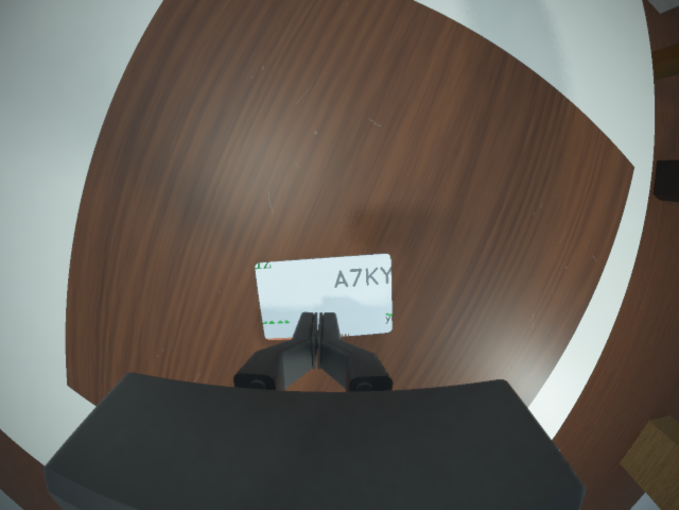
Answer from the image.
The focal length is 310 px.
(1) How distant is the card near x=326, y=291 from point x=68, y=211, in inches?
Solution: 8.6 inches.
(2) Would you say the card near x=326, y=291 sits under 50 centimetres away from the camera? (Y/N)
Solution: Y.
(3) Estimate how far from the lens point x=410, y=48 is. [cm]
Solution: 16.6 centimetres.
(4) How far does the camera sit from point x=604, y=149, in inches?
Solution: 7.1 inches.
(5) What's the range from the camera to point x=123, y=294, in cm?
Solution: 19.2 centimetres.
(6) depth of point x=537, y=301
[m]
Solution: 0.203 metres.
